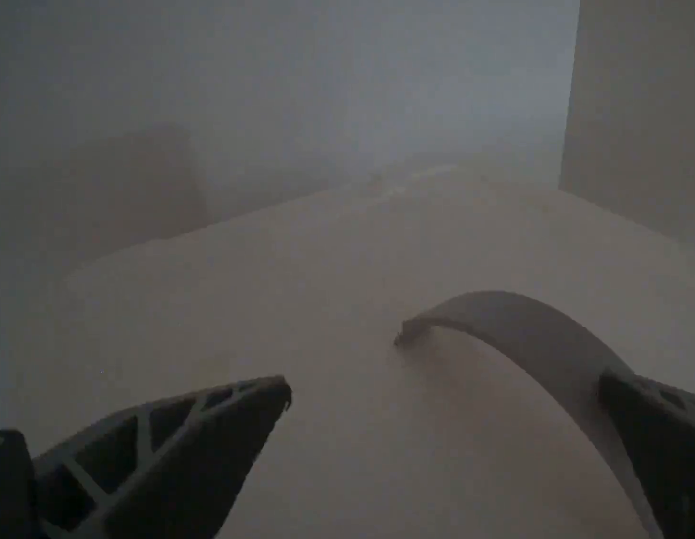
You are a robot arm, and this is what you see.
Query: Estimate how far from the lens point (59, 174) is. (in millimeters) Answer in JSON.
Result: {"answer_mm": 351}
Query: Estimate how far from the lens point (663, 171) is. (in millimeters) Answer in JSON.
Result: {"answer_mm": 487}
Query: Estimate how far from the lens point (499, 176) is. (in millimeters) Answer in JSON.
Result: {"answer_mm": 579}
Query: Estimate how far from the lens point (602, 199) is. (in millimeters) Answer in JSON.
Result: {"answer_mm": 585}
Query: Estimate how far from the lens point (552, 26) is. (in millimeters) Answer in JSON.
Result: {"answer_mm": 499}
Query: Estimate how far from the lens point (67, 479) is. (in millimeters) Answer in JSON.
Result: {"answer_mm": 71}
